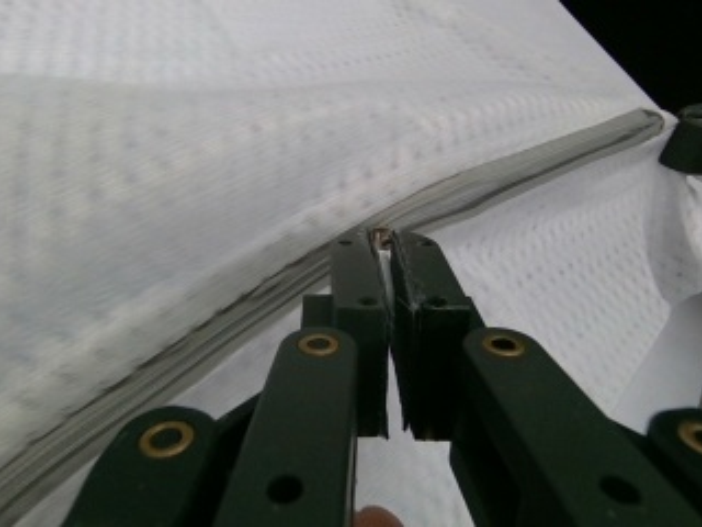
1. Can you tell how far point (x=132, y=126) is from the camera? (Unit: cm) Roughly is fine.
14
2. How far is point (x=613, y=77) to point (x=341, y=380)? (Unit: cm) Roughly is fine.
45
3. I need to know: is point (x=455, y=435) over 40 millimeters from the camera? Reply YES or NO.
YES
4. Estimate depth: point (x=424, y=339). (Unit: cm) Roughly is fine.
8
